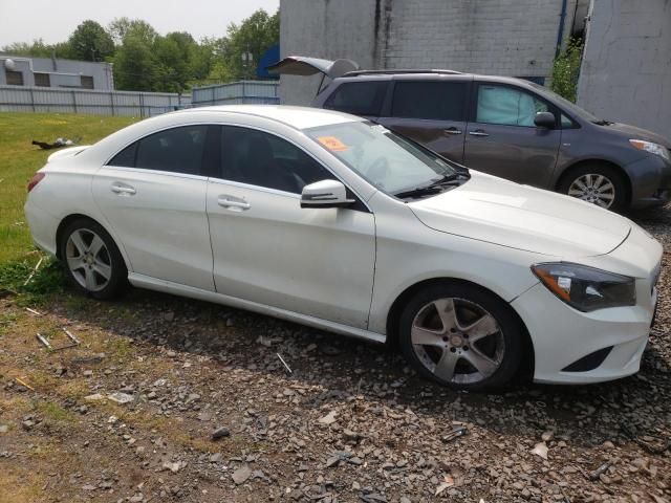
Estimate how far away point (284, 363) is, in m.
3.568
